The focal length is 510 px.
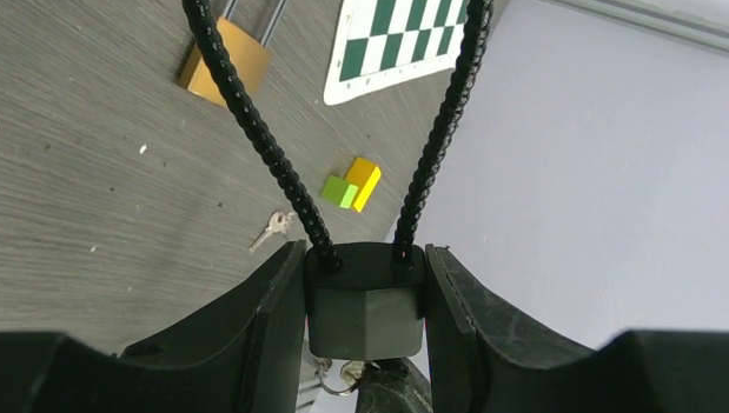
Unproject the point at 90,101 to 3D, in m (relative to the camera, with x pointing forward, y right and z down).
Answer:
(0.244, -0.132, -0.050)

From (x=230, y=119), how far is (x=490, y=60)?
609mm

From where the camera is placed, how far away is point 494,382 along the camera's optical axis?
0.061 metres

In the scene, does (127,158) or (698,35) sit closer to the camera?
(127,158)

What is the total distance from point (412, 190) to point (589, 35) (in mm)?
813

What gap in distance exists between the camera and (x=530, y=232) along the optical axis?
76.6cm

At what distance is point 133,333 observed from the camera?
0.349m

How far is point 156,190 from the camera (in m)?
0.309

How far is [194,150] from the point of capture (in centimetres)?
32.4

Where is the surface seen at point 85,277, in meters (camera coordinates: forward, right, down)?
(0.290, -0.159, 0.040)

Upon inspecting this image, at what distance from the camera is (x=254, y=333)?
85 mm

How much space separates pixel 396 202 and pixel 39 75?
560mm

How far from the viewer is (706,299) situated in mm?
689

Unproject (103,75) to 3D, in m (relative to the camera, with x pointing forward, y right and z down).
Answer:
(0.244, -0.126, -0.063)

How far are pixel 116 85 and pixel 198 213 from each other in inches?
4.79

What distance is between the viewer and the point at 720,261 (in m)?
0.693

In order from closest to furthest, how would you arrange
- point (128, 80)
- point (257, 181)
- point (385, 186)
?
point (128, 80) < point (257, 181) < point (385, 186)

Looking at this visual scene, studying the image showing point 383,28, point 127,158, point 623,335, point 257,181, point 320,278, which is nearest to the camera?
point 623,335

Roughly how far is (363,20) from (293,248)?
33.9 cm

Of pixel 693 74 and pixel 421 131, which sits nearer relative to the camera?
pixel 421 131

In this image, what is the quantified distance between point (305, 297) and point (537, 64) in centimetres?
78.8

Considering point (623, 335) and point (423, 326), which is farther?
point (423, 326)

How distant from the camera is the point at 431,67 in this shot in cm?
62.3
